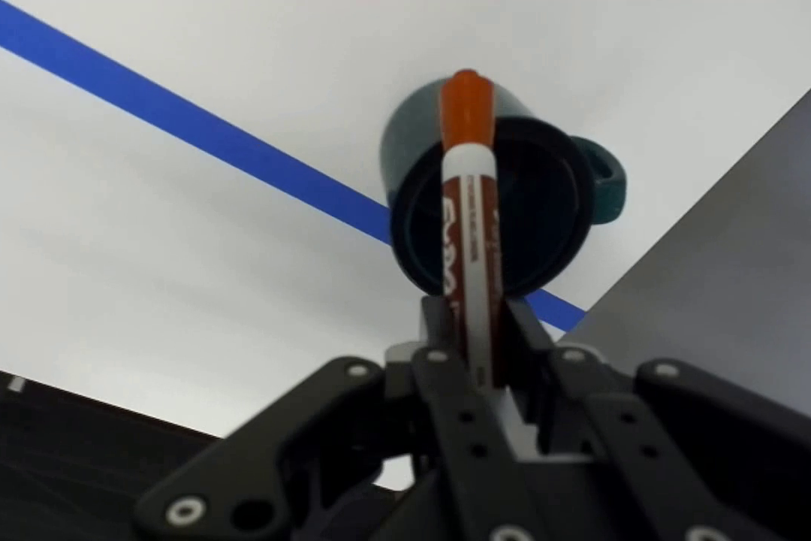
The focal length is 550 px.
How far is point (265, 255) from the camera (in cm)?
37.4
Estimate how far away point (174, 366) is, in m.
0.42
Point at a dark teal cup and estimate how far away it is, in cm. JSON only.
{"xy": [559, 173], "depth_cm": 26.5}
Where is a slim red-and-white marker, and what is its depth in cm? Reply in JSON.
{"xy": [469, 185], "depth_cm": 16.9}
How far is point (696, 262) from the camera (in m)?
0.85
